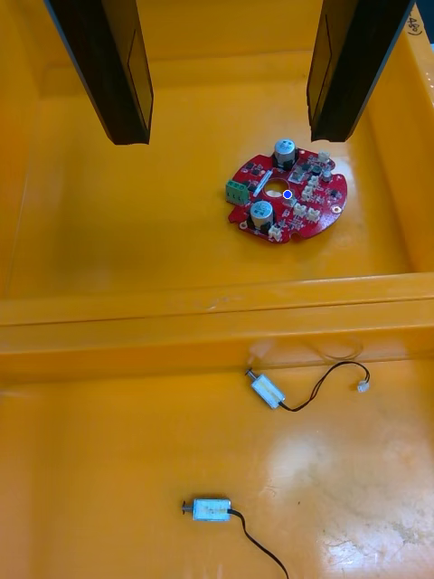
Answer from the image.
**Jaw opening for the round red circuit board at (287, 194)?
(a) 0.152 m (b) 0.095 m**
(b) 0.095 m

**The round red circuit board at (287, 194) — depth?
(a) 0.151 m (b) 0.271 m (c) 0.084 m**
(b) 0.271 m

